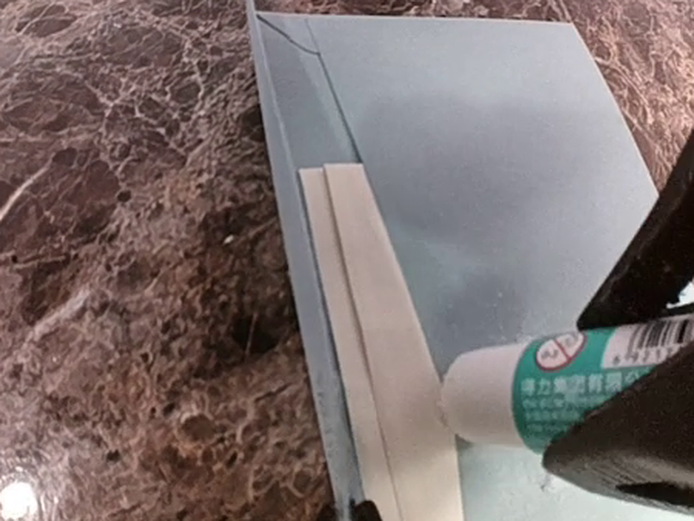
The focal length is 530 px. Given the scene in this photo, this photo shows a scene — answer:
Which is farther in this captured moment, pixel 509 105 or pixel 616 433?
pixel 509 105

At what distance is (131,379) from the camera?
4.08 inches

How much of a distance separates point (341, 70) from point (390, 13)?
0.032m

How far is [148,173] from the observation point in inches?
4.74

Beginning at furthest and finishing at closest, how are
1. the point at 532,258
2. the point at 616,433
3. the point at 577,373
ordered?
1. the point at 532,258
2. the point at 577,373
3. the point at 616,433

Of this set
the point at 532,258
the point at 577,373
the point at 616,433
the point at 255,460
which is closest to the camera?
the point at 616,433

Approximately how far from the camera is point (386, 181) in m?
0.127

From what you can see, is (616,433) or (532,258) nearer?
(616,433)

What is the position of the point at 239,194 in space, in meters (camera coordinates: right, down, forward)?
(-0.025, -0.015, 0.122)

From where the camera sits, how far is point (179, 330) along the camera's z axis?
10.9 centimetres

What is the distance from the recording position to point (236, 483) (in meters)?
0.100

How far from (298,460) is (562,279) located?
76 millimetres

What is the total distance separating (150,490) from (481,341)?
3.08 inches

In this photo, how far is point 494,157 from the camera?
135 mm

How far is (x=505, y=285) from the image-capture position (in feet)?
0.398

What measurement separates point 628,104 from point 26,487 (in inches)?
7.98

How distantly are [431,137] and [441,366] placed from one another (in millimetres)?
59

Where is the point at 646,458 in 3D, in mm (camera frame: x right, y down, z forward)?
(31, 21, 47)

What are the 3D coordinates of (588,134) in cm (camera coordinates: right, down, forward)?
(7.3, -3.7, 14.5)

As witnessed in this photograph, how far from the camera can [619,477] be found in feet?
0.205

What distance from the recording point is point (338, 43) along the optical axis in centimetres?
14.2

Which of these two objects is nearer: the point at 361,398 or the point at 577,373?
the point at 577,373

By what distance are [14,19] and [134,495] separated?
5.57 inches
